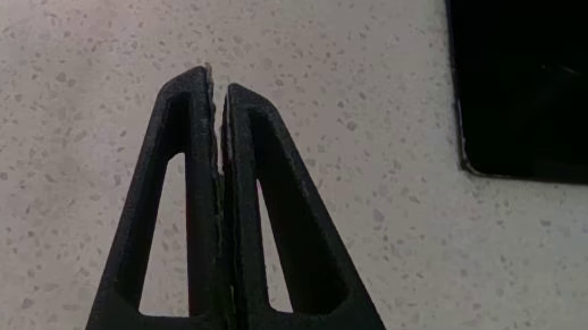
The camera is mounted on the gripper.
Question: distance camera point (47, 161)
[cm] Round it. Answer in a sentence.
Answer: In this image, the depth of point (47, 161) is roughly 28 centimeters.

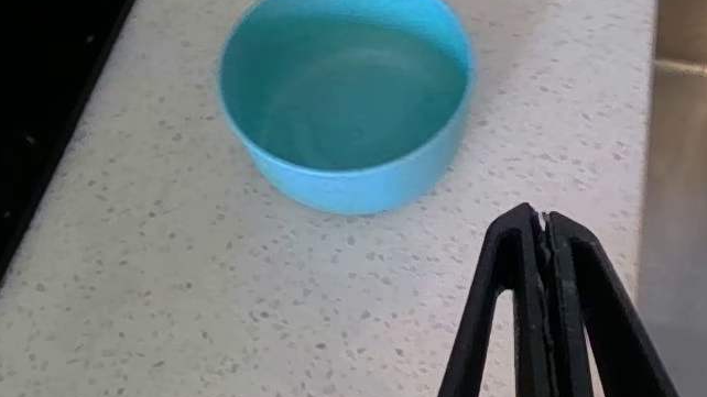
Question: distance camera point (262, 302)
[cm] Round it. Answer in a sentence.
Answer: In this image, the depth of point (262, 302) is roughly 35 centimeters.

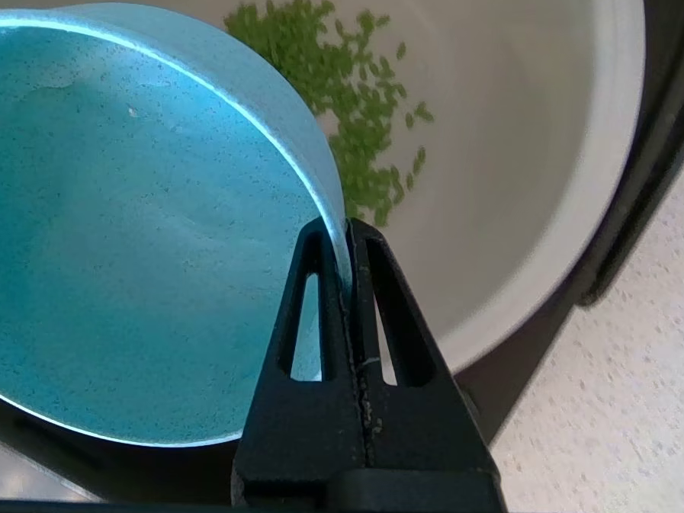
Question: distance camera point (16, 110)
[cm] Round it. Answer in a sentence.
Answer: In this image, the depth of point (16, 110) is roughly 13 centimeters.

